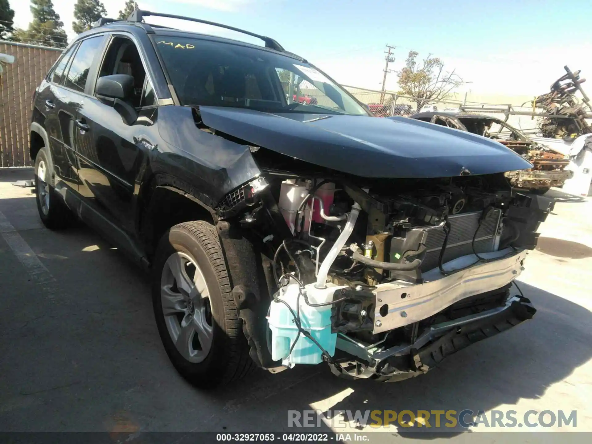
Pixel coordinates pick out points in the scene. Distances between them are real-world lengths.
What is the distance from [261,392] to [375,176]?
1.53m

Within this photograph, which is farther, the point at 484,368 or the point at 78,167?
the point at 78,167

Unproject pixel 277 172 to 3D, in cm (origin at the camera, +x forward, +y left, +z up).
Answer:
(206, 9, 24)

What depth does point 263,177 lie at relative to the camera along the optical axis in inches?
78.8

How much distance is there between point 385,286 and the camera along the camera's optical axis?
2.00m

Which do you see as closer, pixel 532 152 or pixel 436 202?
pixel 436 202

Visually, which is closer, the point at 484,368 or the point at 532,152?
the point at 484,368

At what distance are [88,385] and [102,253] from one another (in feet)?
7.46

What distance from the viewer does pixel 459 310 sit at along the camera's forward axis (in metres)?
2.66

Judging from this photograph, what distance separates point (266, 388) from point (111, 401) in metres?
0.89

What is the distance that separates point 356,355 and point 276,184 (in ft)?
3.09

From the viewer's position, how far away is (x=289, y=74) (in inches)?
144

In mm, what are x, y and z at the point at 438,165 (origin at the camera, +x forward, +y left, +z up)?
(2105, -711, 281)

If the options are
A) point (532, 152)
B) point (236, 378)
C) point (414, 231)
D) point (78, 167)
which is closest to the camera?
point (414, 231)

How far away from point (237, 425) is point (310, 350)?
720 mm

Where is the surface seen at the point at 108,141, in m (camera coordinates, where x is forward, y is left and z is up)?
(3.06, 1.36, 0.59)

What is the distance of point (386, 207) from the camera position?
2.03 metres

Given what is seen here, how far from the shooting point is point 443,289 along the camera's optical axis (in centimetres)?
223

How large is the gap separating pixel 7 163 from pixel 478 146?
9350 millimetres

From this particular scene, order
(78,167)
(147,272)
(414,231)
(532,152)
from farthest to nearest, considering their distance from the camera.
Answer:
(532,152) > (78,167) > (147,272) > (414,231)

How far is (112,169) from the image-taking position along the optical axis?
3062 mm

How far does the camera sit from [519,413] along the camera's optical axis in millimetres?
2631

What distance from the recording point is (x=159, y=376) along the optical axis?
8.68ft
